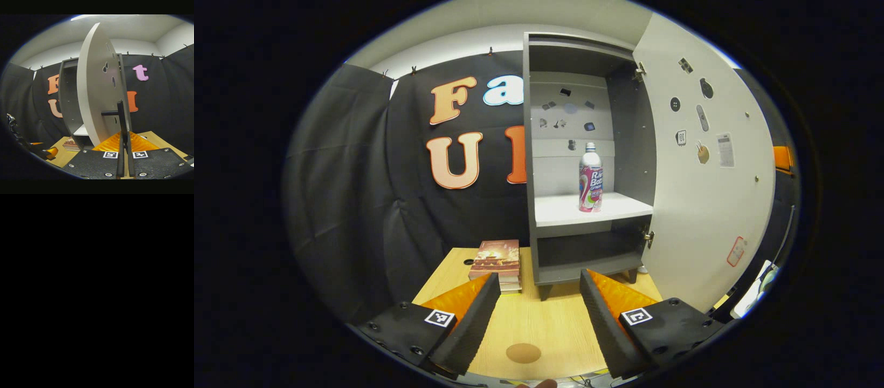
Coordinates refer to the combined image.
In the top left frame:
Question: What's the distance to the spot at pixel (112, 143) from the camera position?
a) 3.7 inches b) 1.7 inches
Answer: a) 3.7 inches

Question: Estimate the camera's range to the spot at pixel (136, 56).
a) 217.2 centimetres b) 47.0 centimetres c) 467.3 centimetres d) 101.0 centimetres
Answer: d) 101.0 centimetres

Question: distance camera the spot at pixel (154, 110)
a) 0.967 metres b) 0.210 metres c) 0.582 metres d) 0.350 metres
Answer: a) 0.967 metres

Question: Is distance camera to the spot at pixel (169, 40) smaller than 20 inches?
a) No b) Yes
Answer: a) No

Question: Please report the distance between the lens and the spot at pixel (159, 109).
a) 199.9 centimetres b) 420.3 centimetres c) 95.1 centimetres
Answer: c) 95.1 centimetres

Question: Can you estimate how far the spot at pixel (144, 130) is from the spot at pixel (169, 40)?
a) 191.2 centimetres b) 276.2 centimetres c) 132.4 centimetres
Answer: a) 191.2 centimetres

